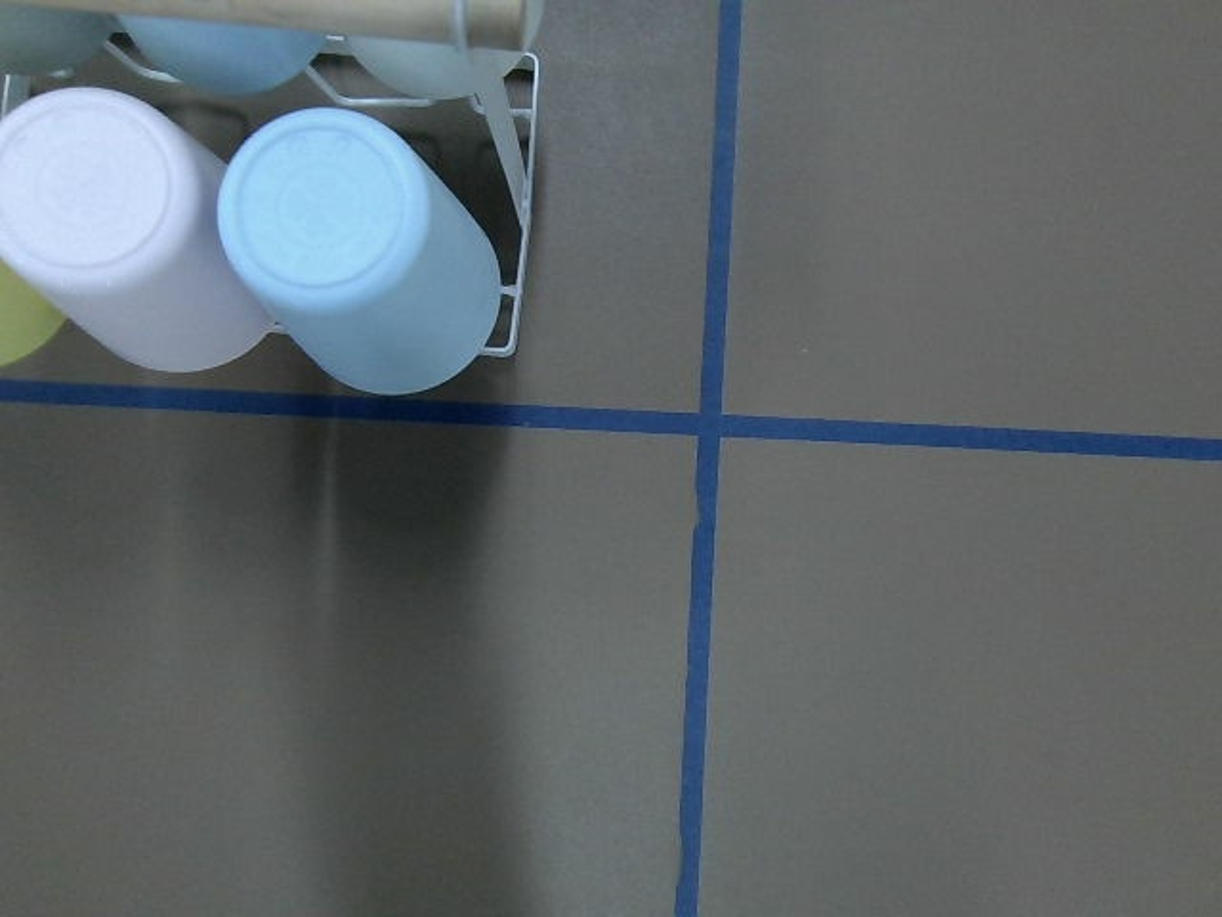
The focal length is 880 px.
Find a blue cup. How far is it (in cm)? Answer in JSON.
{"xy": [363, 239], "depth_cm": 23.1}
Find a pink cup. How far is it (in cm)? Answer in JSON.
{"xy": [125, 220], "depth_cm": 23.3}
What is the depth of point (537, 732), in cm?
39.0
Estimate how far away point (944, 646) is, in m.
0.395
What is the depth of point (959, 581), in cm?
39.6
